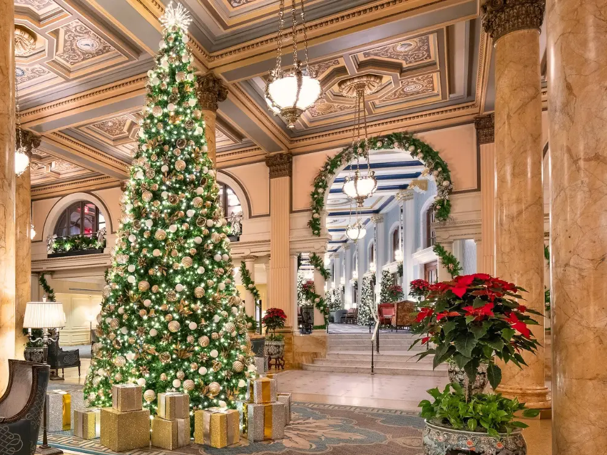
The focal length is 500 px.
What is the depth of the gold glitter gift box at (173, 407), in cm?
493.4
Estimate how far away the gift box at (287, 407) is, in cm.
575.8
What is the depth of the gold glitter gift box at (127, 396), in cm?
483.6
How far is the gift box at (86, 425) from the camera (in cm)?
519.1
